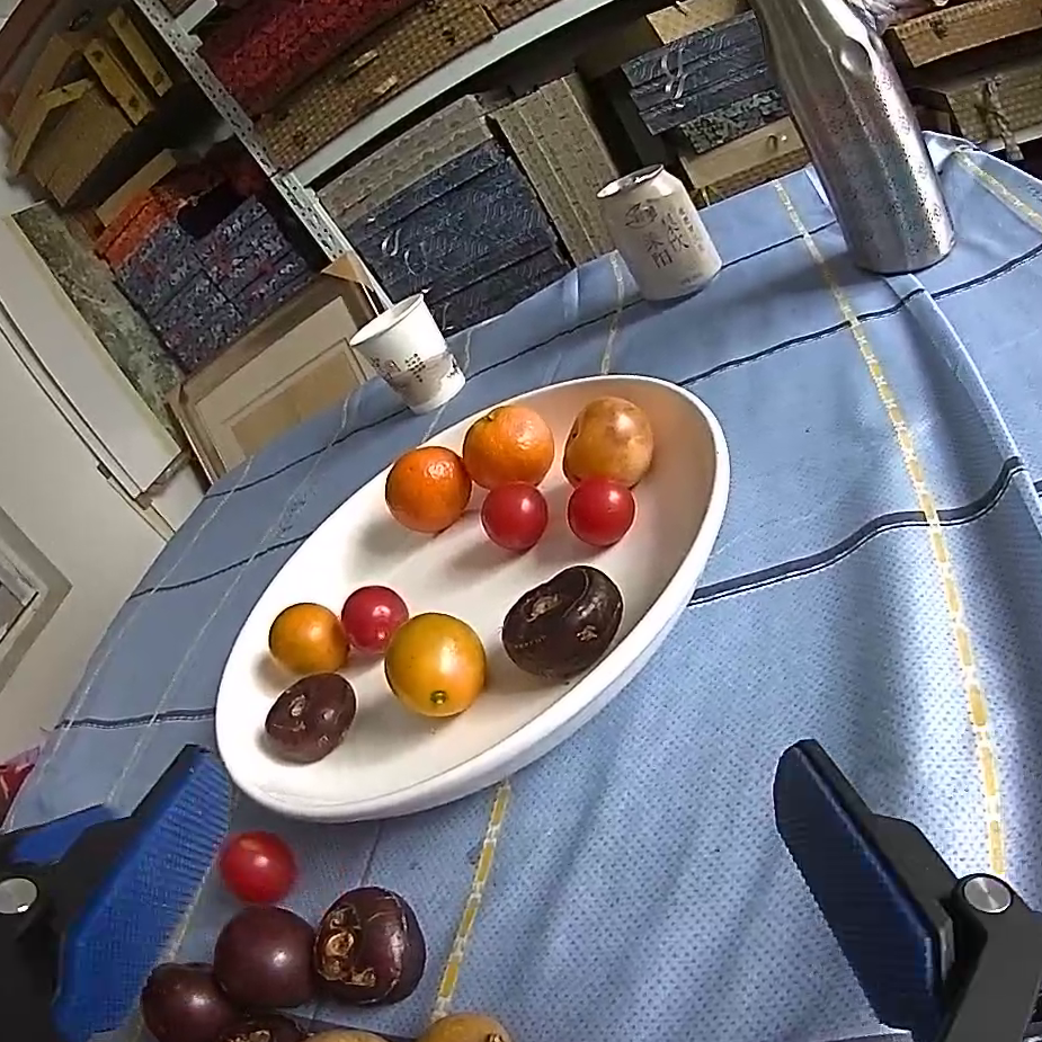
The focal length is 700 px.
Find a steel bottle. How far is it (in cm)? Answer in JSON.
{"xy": [845, 99], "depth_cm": 27.5}
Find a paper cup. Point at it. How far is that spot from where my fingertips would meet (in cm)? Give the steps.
Where the fingertips would meet: pixel (510, 747), depth: about 12.9 cm
Paper cup: pixel (413, 355), depth: about 53.7 cm
Forward = object depth - fingertip depth = 53.7 - 12.9 = 40.8 cm
Right of the fingertips: about -7.4 cm
Down from the fingertips: about -19.7 cm
Total distance = sqrt(forward^2 + right^2 + down^2) = sqrt(40.8^2 + (-7.4)^2 + (-19.7)^2) = 45.9 cm
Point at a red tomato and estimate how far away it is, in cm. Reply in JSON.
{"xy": [259, 865], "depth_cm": 22.4}
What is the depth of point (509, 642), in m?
0.237
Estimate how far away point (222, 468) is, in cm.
161.6
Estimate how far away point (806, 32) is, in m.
0.259
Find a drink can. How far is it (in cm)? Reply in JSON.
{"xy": [659, 234], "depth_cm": 42.6}
